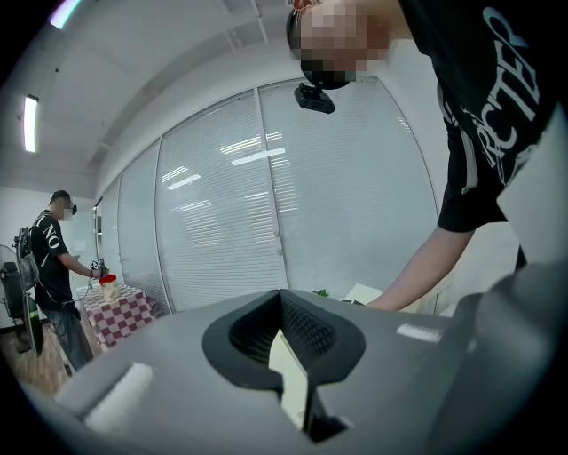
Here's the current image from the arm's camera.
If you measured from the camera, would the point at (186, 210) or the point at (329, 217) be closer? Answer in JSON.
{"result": "point at (329, 217)"}
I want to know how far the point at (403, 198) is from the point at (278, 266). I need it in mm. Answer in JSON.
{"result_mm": 876}
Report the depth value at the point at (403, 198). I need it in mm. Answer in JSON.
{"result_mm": 654}
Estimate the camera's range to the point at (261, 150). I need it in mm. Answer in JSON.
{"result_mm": 794}
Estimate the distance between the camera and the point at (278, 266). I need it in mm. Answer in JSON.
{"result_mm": 762}
